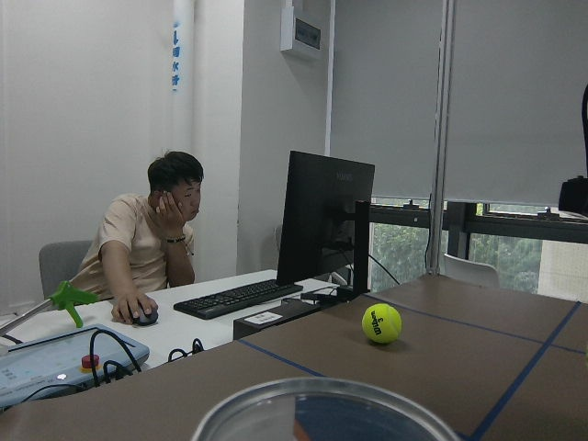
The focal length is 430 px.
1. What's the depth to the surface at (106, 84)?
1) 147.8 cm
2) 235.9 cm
2)
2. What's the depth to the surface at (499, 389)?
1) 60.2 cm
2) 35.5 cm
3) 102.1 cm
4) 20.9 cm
1)
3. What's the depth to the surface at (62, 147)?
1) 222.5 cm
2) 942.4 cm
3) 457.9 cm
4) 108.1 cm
1)
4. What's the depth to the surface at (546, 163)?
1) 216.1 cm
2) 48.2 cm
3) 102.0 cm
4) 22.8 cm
1)
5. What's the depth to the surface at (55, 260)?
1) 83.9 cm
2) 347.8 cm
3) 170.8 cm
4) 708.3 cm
3)
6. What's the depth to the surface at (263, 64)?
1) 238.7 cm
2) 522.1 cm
1)
